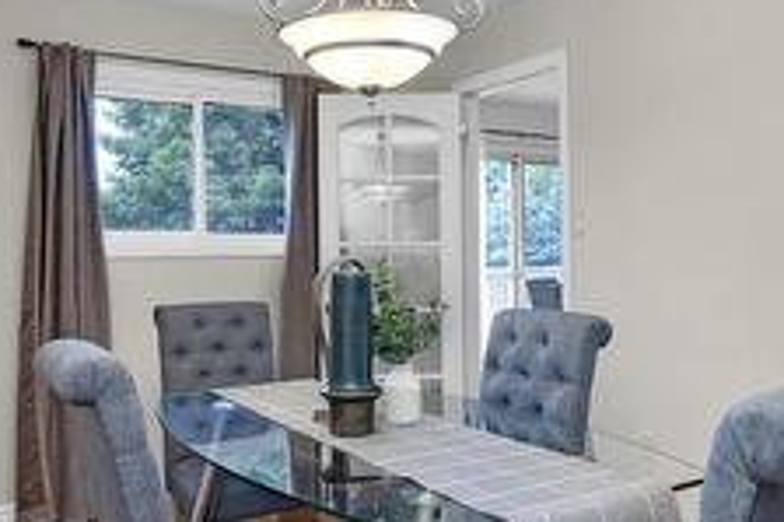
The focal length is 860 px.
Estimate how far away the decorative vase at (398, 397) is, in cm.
233.4
